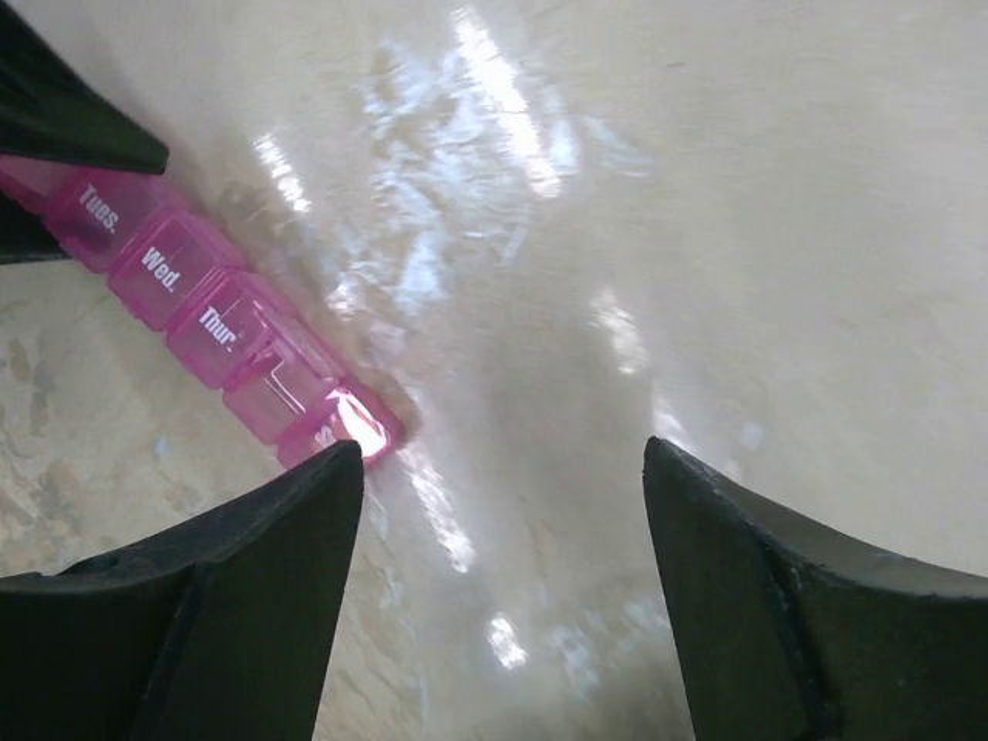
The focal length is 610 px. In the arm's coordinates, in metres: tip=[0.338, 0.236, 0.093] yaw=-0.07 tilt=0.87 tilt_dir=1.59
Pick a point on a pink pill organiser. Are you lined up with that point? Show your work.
Pink pill organiser: pixel (179, 277)
Spot straight below the gripper: (524, 425)
Error right in the image ≈ -0.119 m
Error up in the image ≈ 0.053 m
Image right, in the arm's axes = (cos(yaw), sin(yaw)) = (cos(-0.07), sin(-0.07)) = (0.998, -0.070)
Image up, in the arm's axes = (-sin(yaw), cos(yaw)) = (0.070, 0.998)
Move = error right * image right + error up * image up = -0.119 * (0.998, -0.070) + 0.053 * (0.070, 0.998) = (-0.115, 0.061) m
Goal = tip + move = (0.338, 0.236) + (-0.115, 0.061) = (0.223, 0.297) m
Distance to move = sqrt((-0.115)^2 + 0.061^2) = 0.130 m
Lined up (within 0.02 m)? 0.130 >= 0.02, so no
